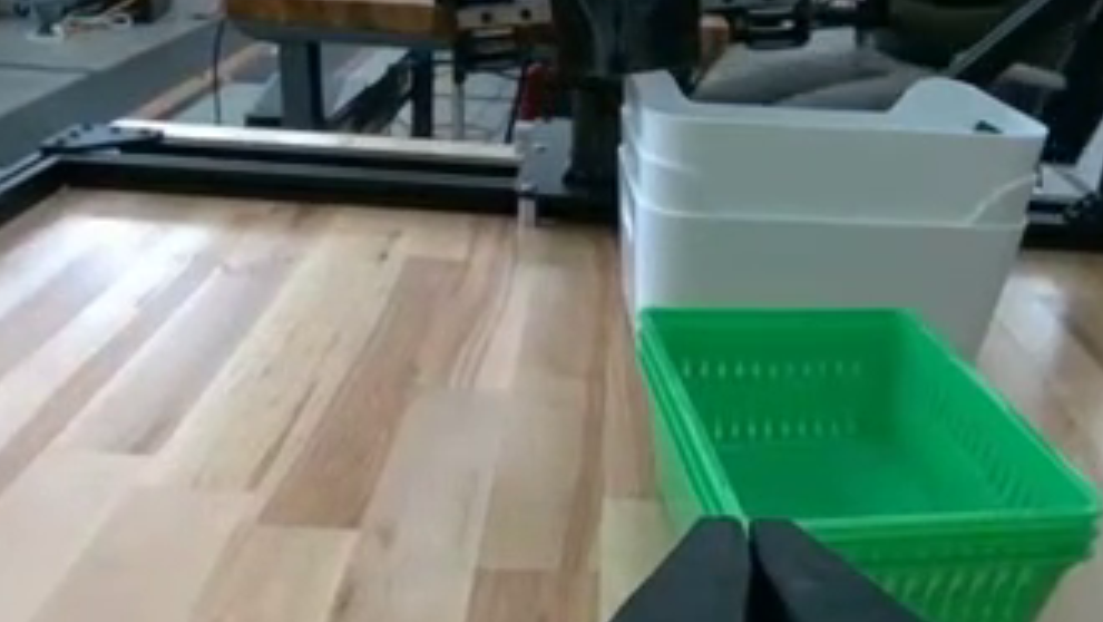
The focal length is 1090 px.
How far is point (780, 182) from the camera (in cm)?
51.2
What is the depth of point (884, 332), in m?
0.45
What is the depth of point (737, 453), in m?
0.46
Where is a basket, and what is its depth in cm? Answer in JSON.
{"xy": [837, 429], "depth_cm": 46.4}
